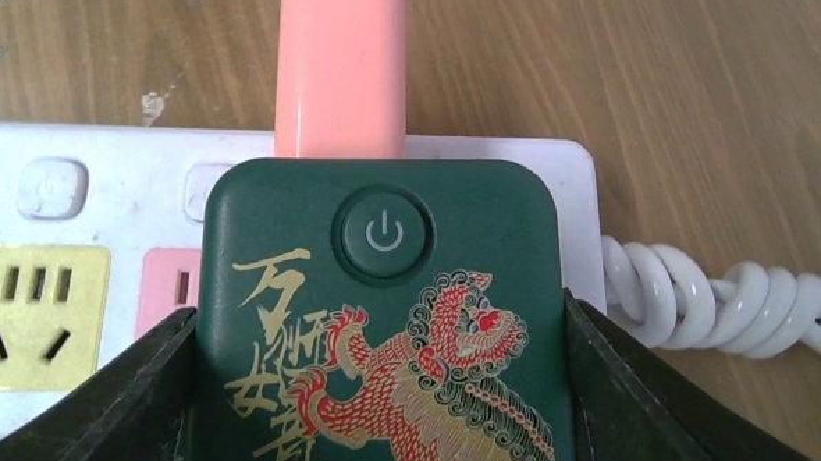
Aligning with the long white plastic power strip seen at [0, 176]. Lateral correction? Vertical correction? Reply in plain English.
Answer: Move 9.8 centimetres left and 0.4 centimetres up.
how much left or right till im lined up with the socket seen at [34, 297]
Reply in plain English.
Answer: Around 8.4 centimetres left.
Give me the depth of the socket seen at [34, 297]. Reply in plain English.
Answer: 13.1 centimetres or so.
